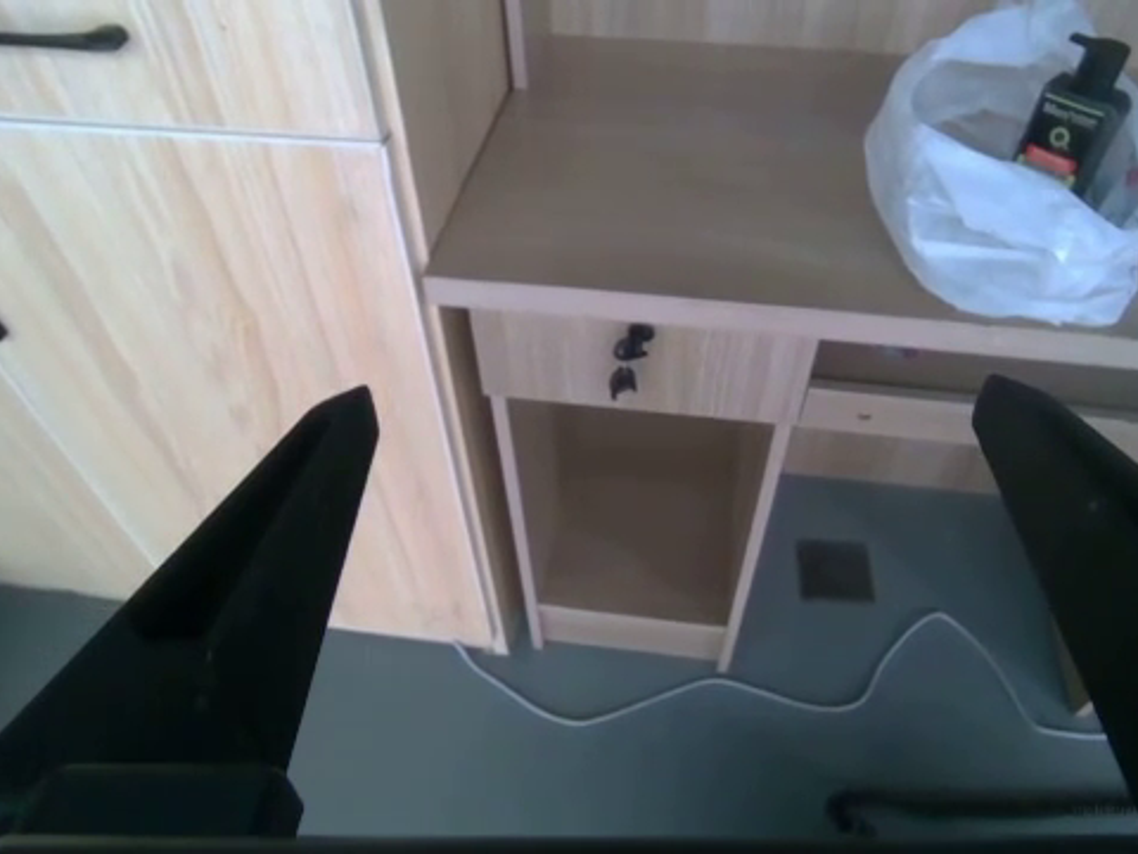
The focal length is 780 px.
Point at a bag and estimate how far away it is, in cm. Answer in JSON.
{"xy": [1013, 250], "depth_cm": 54.7}
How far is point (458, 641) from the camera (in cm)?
105.7
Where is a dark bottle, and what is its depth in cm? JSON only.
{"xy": [1082, 107], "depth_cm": 62.9}
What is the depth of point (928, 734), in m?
1.063
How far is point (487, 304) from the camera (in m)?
0.627
